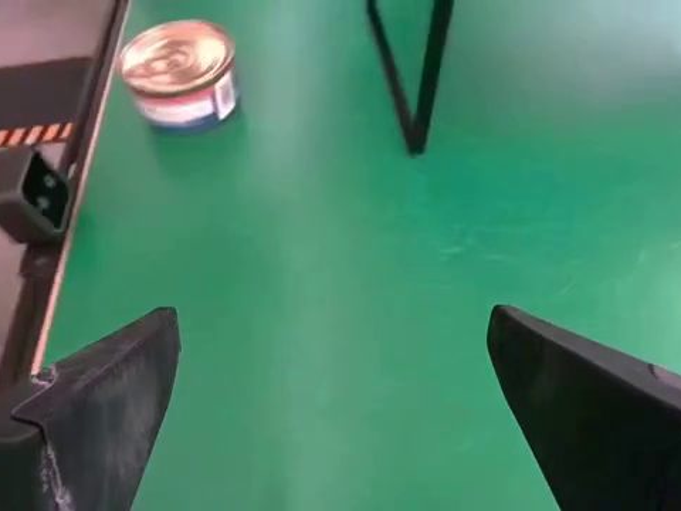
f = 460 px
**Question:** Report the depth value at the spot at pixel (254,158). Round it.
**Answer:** 33 centimetres

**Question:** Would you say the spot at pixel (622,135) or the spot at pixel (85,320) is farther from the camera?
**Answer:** the spot at pixel (622,135)

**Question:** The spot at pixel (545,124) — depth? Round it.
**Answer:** 35 centimetres

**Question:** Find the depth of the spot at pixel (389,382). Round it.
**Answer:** 24 centimetres

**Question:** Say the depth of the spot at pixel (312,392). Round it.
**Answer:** 24 centimetres

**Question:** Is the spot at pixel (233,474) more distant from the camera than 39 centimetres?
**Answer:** no

